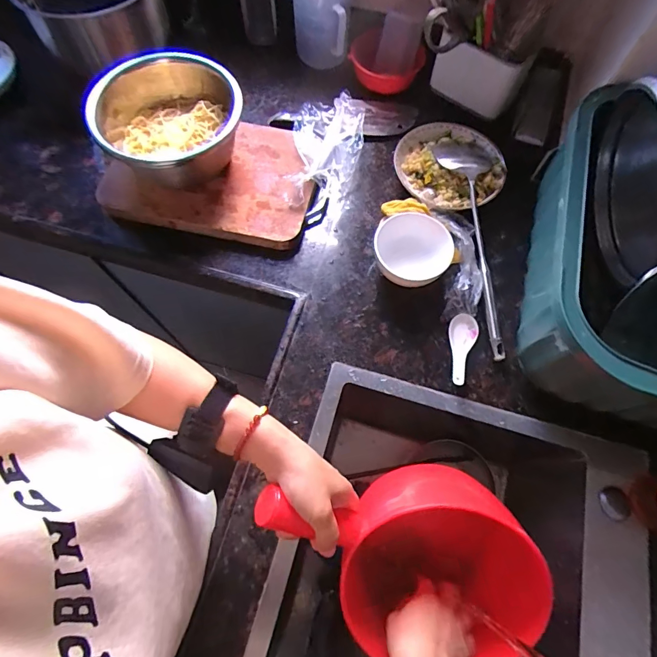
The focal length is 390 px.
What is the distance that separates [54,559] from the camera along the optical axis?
7.74 inches

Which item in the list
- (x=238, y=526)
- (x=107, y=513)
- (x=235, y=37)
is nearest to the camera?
(x=107, y=513)

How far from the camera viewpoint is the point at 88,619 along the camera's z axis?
21.5 centimetres

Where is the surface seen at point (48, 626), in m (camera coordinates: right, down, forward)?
(-0.141, 0.149, 0.198)

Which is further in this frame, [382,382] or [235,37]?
[235,37]

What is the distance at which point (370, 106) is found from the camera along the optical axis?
29.31 inches

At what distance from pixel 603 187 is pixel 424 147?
27.9 centimetres

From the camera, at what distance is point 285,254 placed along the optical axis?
62.3 centimetres

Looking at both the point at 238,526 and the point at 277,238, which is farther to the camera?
the point at 277,238

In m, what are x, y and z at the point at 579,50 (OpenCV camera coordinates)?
(0.468, -0.519, 0.736)

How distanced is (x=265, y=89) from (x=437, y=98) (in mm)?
335

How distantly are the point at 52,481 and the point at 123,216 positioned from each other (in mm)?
514

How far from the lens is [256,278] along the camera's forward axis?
1.979 ft

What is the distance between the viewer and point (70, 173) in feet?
2.187

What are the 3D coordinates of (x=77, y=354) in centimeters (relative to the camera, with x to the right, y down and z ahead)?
(-19.2, 2.0, 30.2)

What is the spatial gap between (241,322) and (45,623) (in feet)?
1.671

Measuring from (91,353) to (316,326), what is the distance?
12.41 inches

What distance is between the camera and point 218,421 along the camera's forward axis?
35.0 centimetres

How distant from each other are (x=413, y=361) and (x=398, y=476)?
16.8 cm

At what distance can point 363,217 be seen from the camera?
657 mm

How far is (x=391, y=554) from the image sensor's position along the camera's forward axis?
514mm

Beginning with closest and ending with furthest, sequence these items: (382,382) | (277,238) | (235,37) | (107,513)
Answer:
(107,513) → (382,382) → (277,238) → (235,37)

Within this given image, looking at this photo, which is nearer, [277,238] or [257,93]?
[277,238]
